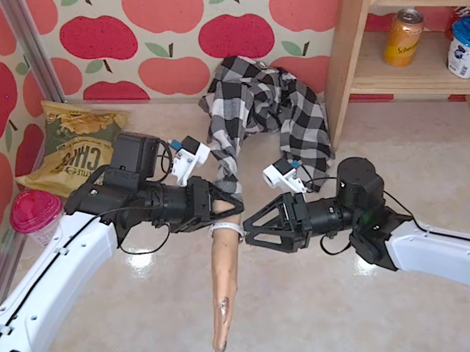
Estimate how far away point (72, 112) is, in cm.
110.5
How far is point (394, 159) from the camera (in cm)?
111.8
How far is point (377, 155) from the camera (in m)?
1.127
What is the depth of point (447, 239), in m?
0.590
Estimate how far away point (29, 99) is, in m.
1.114
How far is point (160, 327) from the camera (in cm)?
86.4
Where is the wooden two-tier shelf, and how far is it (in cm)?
(464, 38), 91.8 cm
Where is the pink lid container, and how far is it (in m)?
(31, 210), 0.907 m
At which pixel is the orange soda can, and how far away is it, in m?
(402, 40), 0.942 m
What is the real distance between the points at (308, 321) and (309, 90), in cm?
57.4
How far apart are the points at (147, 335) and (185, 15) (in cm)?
69.7
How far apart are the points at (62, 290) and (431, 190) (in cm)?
85.8
